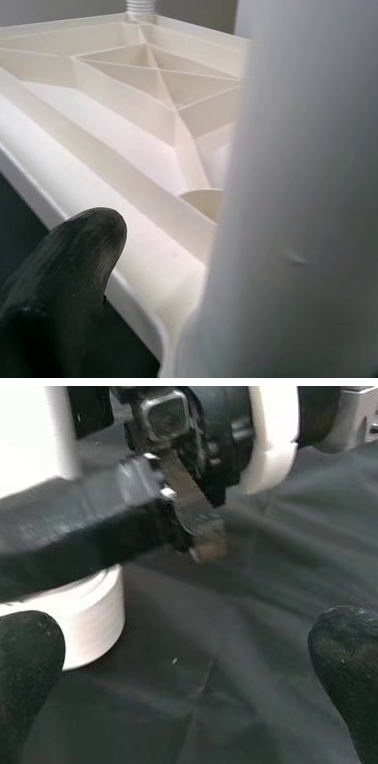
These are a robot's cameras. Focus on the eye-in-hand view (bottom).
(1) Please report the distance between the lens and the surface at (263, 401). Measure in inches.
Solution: 4 in.
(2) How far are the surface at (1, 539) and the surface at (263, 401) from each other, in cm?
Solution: 7 cm.
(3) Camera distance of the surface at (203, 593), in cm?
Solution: 23 cm.
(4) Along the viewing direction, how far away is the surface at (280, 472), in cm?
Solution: 12 cm.
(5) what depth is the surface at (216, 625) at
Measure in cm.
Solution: 22 cm.
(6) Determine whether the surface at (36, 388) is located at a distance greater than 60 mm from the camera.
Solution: Yes.
